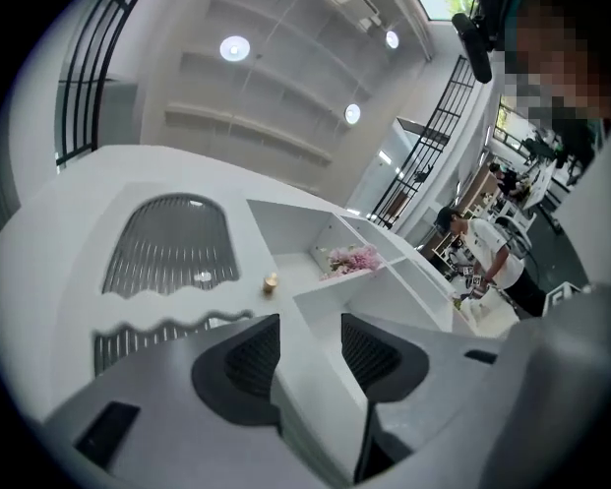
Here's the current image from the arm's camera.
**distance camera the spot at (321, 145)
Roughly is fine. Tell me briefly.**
From the viewpoint of this photo, the spot at (321, 145) is 432 cm away.

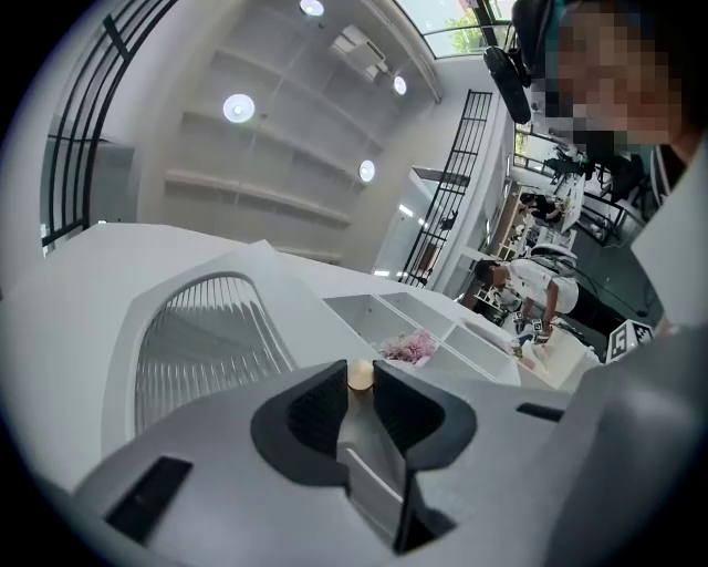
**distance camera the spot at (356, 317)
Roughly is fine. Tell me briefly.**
From the viewpoint of this photo, the spot at (356, 317) is 67 cm away.

